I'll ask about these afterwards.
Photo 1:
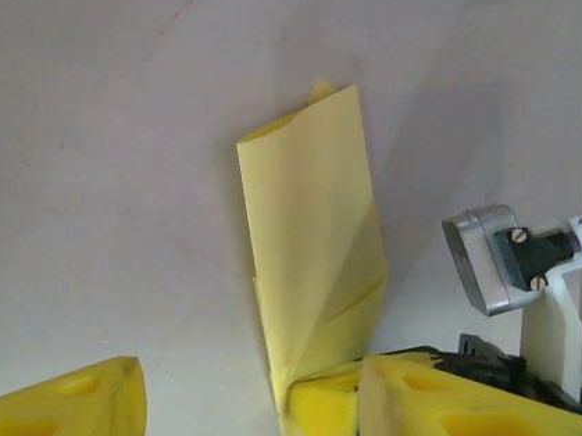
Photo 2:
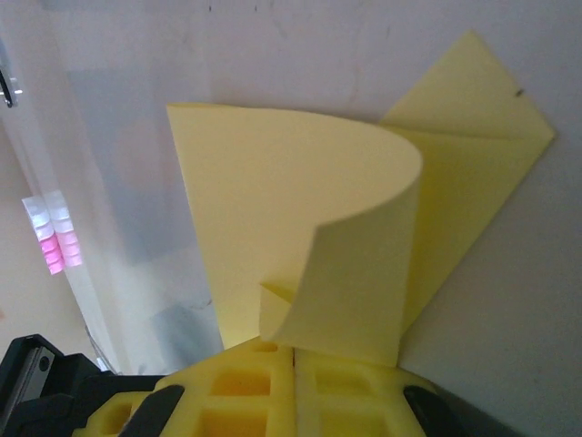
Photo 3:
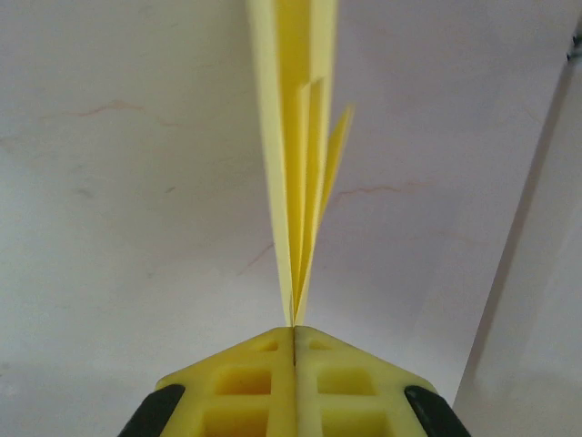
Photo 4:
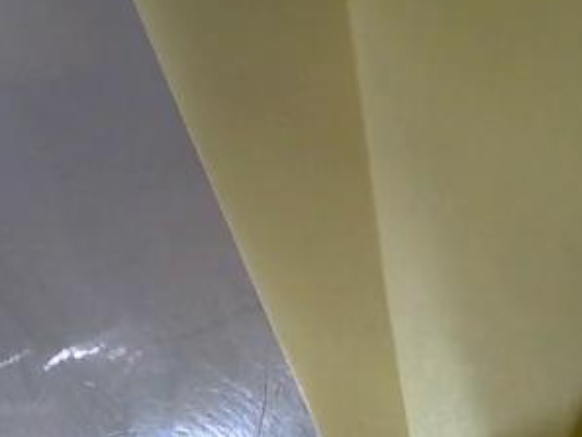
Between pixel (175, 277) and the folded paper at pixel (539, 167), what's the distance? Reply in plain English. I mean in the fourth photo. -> The distance separating pixel (175, 277) and the folded paper at pixel (539, 167) is roughly 2.4 in.
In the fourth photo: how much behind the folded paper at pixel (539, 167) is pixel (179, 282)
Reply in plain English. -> Seen from the camera, pixel (179, 282) lies further off than the folded paper at pixel (539, 167) by about 2.0 in.
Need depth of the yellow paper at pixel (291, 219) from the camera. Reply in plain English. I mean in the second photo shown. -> The camera sees the yellow paper at pixel (291, 219) at a depth of 2.8 in.
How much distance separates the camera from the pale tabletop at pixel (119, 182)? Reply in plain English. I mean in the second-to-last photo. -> In camera coordinates, the pale tabletop at pixel (119, 182) has a depth of 6.1 in.
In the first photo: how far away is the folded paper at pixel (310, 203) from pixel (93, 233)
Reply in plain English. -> The vector from pixel (93, 233) to the folded paper at pixel (310, 203) has a length of 4.3 in.
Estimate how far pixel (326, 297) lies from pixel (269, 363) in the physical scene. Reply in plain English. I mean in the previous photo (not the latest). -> Pixel (269, 363) and pixel (326, 297) are 6.9 in apart.
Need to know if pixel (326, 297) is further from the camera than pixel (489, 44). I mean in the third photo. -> No
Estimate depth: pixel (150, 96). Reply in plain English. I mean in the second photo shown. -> The camera sees pixel (150, 96) at a depth of 4.5 in.
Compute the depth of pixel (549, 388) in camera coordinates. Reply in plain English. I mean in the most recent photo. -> The camera sees pixel (549, 388) at a depth of 2.5 in.
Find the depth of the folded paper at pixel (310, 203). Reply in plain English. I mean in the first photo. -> The estimated depth of the folded paper at pixel (310, 203) from the camera is 9.8 in.
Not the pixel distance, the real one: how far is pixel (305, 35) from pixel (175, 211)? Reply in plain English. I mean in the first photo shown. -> From pixel (305, 35) to pixel (175, 211) it is 4.0 in.
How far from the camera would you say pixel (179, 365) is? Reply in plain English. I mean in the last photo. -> Measured from the camera, pixel (179, 365) is 4.6 in away.
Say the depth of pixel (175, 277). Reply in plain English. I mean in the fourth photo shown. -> Measured from the camera, pixel (175, 277) is 4.3 in away.
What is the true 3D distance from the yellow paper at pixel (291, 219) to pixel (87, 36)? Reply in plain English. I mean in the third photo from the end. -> distance from the yellow paper at pixel (291, 219) to pixel (87, 36) is roughly 5.1 in
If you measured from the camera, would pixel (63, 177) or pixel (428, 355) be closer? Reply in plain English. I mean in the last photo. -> Between pixel (63, 177) and pixel (428, 355), the one that comes first in depth is pixel (428, 355).
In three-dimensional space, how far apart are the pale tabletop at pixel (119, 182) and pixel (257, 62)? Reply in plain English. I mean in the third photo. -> Going straight from the pale tabletop at pixel (119, 182) to pixel (257, 62) covers 3.6 in.
